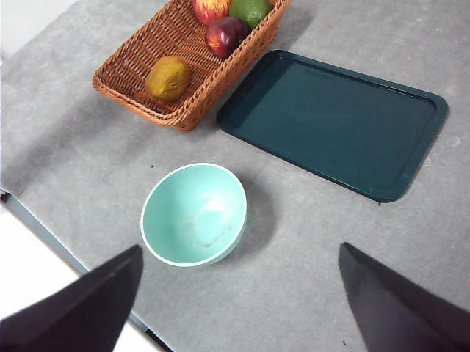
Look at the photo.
Prompt: What's the span of the dark rectangular tray at <361, 131> along its longest direction?
Response: About 10.5 in.

Prompt: How far away from the viewer does the dark rectangular tray at <361, 131> sit?
Response: About 16.3 in.

